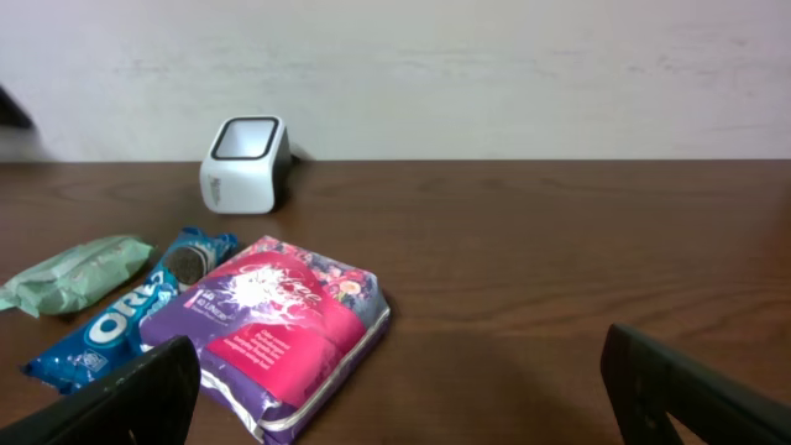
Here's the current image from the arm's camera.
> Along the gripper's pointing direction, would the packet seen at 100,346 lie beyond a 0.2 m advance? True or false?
False.
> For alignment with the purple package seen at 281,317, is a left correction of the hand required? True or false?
True.
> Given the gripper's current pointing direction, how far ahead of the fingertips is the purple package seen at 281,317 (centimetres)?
13.4 cm.
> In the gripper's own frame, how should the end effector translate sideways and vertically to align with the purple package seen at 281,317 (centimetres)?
Left by 7.1 cm; down by 9.0 cm.
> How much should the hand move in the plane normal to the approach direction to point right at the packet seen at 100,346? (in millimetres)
Left by 203 mm; down by 123 mm.
